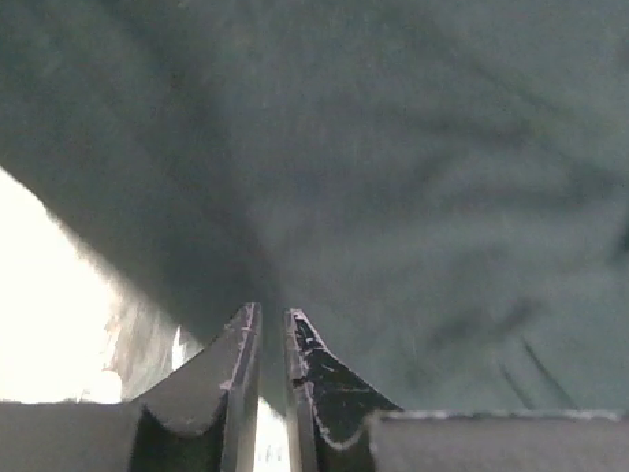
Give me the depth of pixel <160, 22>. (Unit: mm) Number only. 154
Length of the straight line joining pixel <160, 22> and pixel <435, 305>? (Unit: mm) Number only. 135
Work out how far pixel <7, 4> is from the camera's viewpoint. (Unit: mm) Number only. 142
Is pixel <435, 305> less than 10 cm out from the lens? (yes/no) No.
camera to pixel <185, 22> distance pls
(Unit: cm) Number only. 15.6
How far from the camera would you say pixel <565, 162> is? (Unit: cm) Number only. 20.3
